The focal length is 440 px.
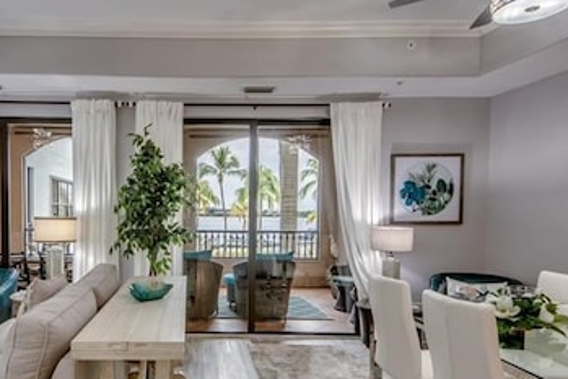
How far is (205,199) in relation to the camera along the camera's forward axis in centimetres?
510

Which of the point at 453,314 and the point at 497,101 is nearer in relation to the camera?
the point at 453,314

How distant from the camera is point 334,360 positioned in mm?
4193

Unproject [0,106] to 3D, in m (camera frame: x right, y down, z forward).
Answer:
(-3.08, -0.91, 4.30)

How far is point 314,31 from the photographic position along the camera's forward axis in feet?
13.2

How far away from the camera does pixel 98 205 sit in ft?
14.2

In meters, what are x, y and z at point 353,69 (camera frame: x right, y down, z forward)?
(0.55, -1.04, 4.13)

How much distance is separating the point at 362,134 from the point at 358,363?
233cm

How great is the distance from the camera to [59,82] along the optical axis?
3.84 m

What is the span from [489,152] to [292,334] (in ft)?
9.48

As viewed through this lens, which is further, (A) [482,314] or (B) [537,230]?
(B) [537,230]

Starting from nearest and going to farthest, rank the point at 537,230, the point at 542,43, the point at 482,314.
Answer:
the point at 482,314 < the point at 542,43 < the point at 537,230

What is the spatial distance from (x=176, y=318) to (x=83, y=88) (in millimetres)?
2920

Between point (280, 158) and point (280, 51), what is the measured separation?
144 cm

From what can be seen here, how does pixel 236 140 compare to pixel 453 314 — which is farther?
pixel 236 140

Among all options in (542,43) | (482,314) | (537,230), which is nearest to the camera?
(482,314)

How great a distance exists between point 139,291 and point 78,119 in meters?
2.58

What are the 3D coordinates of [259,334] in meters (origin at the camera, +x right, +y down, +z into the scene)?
(-0.31, 1.62, 4.79)

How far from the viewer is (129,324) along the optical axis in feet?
6.64

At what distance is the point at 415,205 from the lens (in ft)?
16.9

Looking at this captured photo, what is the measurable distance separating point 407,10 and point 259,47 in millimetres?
1188

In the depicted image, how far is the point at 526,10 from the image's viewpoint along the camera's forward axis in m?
2.58

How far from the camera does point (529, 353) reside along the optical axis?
240 centimetres
